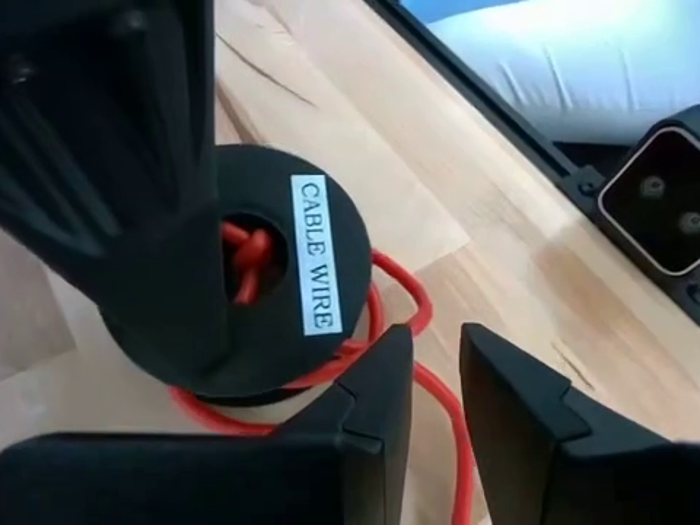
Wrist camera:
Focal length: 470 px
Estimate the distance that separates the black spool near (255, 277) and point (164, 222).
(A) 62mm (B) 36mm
(B)
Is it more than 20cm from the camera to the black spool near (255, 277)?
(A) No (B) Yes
(A)
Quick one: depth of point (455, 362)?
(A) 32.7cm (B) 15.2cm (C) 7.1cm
(B)
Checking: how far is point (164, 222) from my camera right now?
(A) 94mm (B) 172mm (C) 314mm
(A)
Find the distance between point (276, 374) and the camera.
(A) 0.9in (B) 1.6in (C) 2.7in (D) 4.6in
(D)
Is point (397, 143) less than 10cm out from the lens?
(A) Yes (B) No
(B)
